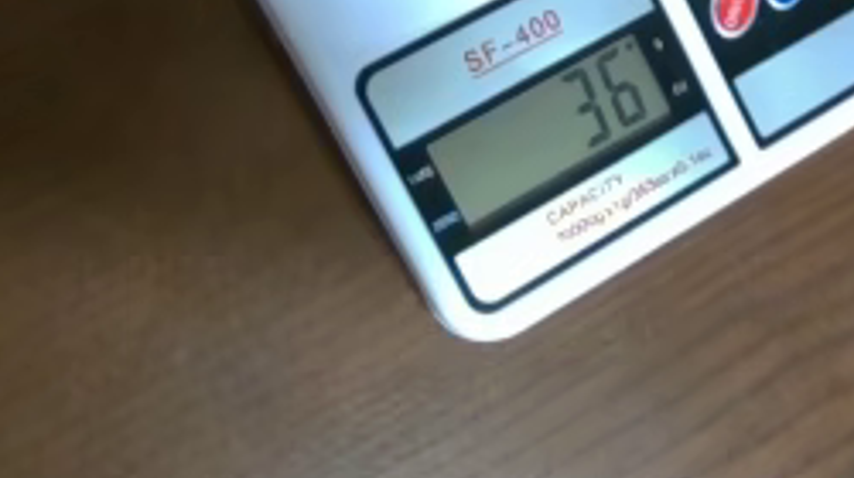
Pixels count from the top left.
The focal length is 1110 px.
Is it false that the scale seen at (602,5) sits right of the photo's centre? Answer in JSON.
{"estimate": "no"}

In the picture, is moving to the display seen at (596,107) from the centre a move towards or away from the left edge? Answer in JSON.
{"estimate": "away from"}

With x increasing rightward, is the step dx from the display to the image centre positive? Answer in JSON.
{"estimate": "no"}

